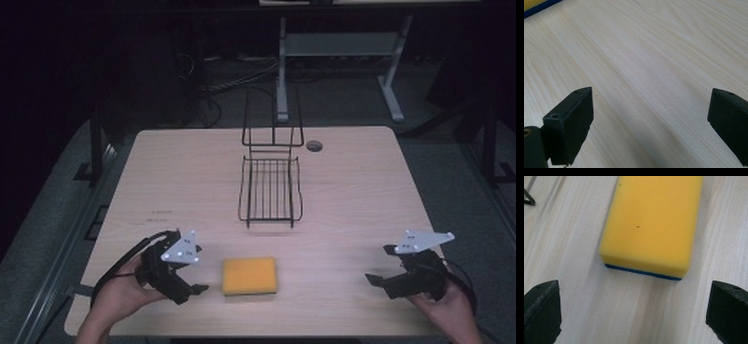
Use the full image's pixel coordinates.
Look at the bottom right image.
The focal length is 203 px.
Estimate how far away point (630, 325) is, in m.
0.172
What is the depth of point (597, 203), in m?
0.209
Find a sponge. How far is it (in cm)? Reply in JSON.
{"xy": [652, 219], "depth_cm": 15.8}
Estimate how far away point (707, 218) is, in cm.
19.2
